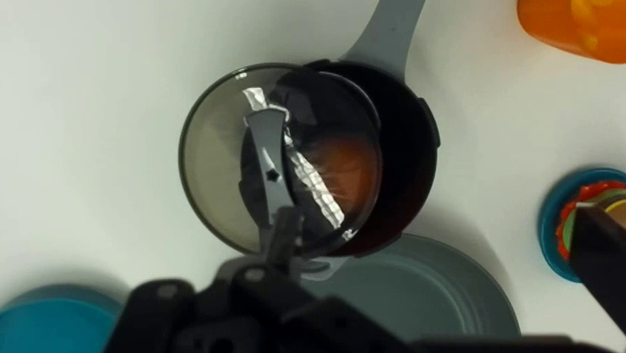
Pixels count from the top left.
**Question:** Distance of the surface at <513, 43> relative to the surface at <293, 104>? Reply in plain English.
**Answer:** Roughly 197mm.

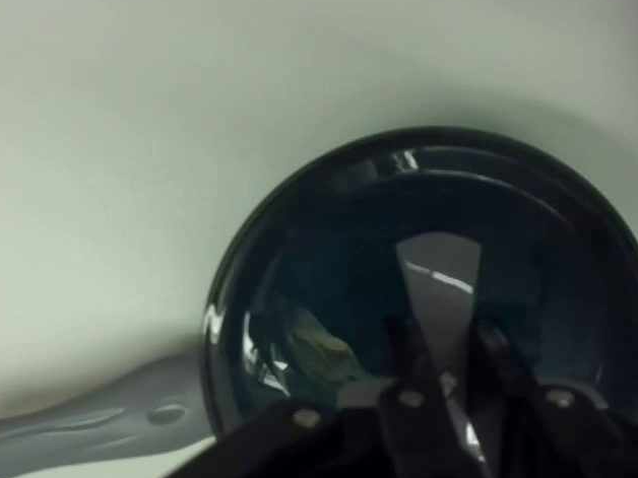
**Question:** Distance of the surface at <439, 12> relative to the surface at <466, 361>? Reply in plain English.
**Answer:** Roughly 100mm.

